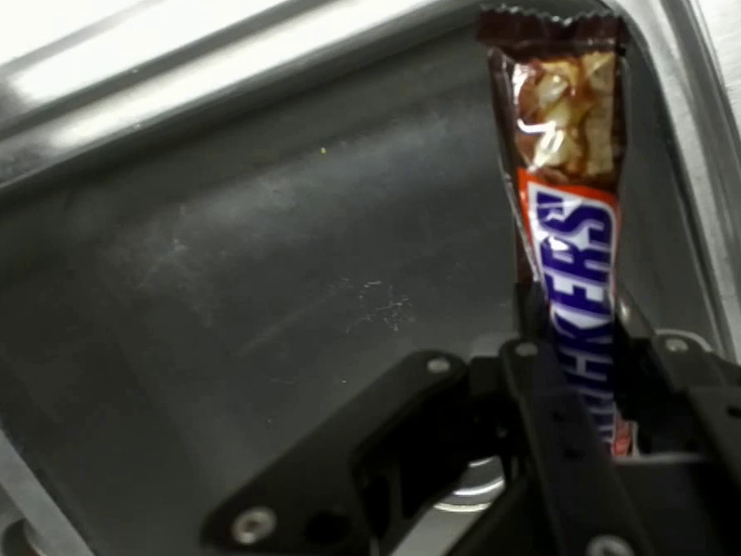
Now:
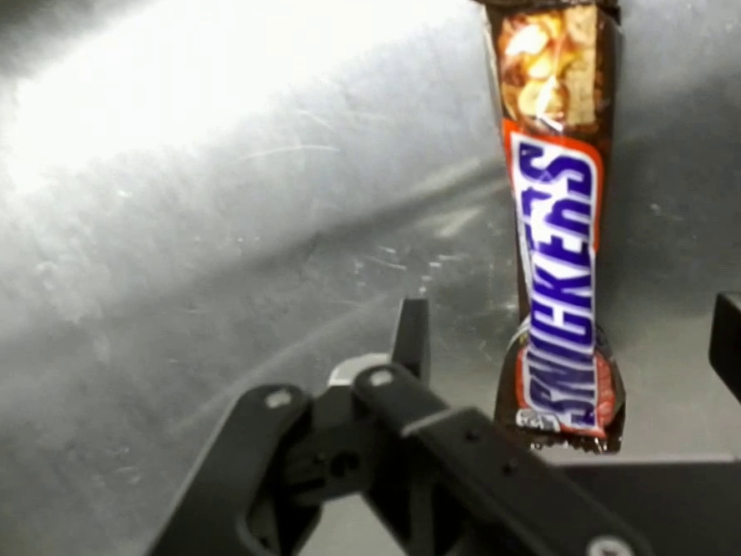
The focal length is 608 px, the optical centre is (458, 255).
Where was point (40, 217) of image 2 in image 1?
[184, 262]
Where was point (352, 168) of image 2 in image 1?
[330, 245]
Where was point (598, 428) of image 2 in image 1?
hidden
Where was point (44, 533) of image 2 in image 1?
[170, 415]
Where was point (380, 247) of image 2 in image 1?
[342, 278]
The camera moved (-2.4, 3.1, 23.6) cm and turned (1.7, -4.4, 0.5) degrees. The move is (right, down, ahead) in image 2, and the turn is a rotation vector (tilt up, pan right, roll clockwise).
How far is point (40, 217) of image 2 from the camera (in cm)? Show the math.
In image 1: (184, 262)
Lens distortion: small
Without the rotation = (184, 262) rotated by (-1.7, 4.4, -0.5) degrees = (238, 282)
Shift in x = 238 - 40 = 198 px
Pixels from centre = 238 - 458 = -220 px
Depth = (focal length * move right - pixels from centre * move ahead) / shift = (608 * (-2.4) - (-220) * 23.6) / 198 = (-1459.2 - (-5192)) / 198 = 3732.8 / 198 = 18.9 cm
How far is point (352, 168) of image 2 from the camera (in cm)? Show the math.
In image 1: (330, 245)
Lens distortion: small
Without the rotation = (330, 245) rotated by (-1.7, 4.4, -0.5) degrees = (378, 264)
Shift in y = 264 - 168 = 96 px
Pixels from centre = 264 - 255 = 9 px
Depth = (focal length * move down - pixels from centre * move ahead) / shift = (608 * 3.1 - 9 * 23.6) / 96 = (1884.8 - 212.4) / 96 = 1672.4 / 96 = 17.4 cm
